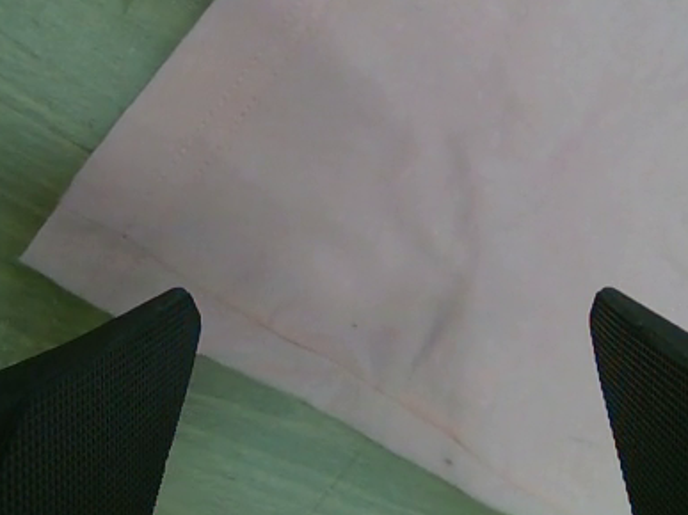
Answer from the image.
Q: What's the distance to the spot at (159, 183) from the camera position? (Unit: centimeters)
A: 19.2 centimeters
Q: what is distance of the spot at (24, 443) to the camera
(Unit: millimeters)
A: 93 millimeters
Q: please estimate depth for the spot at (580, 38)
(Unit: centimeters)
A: 23.5 centimeters
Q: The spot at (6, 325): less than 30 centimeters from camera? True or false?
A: true
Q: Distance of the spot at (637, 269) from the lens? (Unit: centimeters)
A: 25.7 centimeters
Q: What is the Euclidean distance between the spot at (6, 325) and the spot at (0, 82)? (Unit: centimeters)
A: 6.0 centimeters
